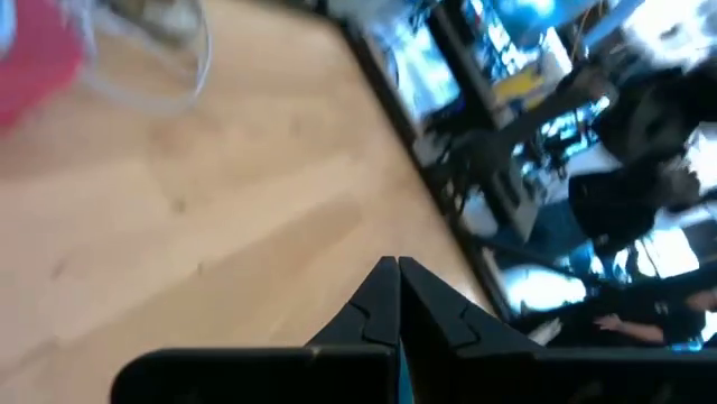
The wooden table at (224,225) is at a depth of 33 cm.
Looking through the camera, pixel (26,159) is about 23 cm away.
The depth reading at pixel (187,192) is 31 cm.
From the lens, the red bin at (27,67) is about 21 cm away.
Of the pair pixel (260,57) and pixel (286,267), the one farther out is pixel (260,57).
